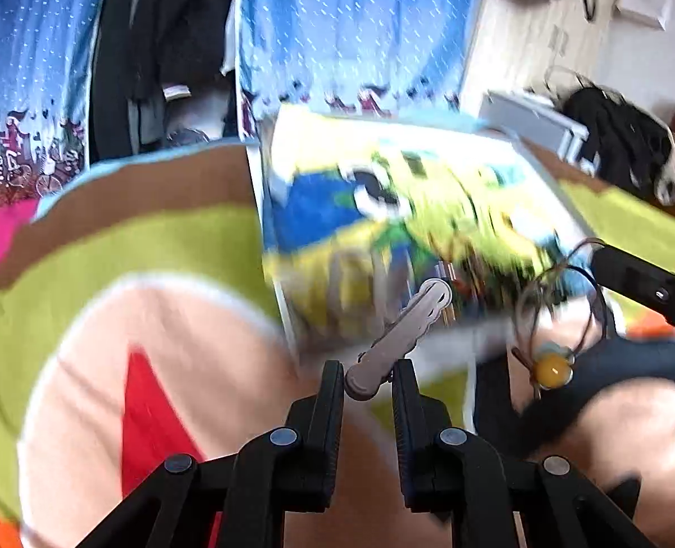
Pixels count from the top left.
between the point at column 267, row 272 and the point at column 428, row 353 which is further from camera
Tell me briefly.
That would be the point at column 428, row 353.
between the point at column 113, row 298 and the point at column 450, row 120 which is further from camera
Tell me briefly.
That would be the point at column 450, row 120.
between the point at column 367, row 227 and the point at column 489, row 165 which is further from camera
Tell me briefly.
That would be the point at column 489, row 165.
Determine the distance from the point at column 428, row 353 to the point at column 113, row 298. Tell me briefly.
Roughly 0.22 metres in a straight line.
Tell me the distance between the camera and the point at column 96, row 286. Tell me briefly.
About 0.20 metres from the camera.
